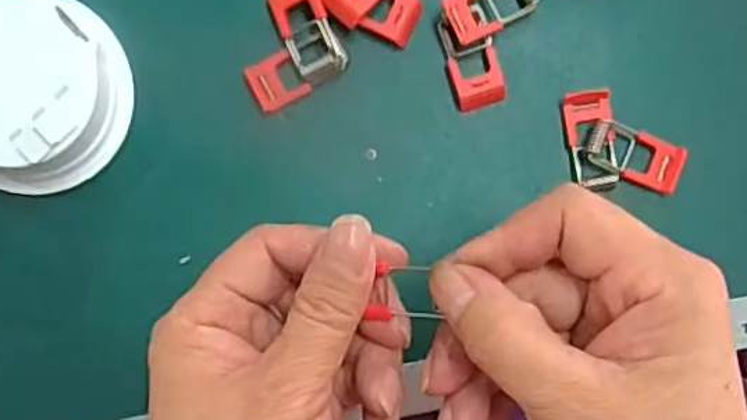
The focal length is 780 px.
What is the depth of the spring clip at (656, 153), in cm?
29.6
